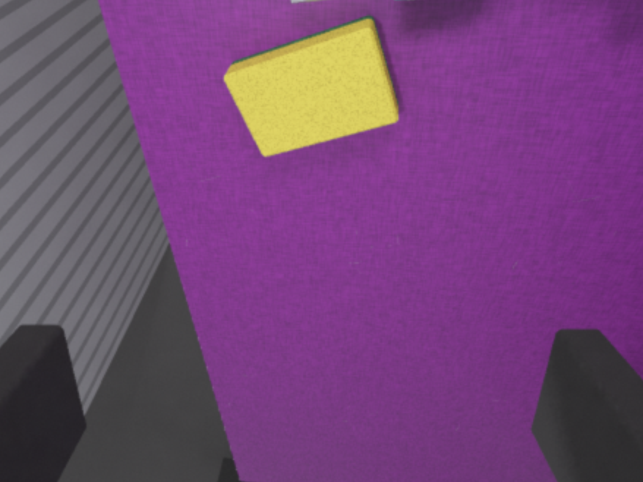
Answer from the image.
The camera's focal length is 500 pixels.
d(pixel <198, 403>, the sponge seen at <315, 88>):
200.9cm
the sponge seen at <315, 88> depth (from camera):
35.6cm
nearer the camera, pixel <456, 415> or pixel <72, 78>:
Pixel <456, 415>
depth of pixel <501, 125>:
38.8cm
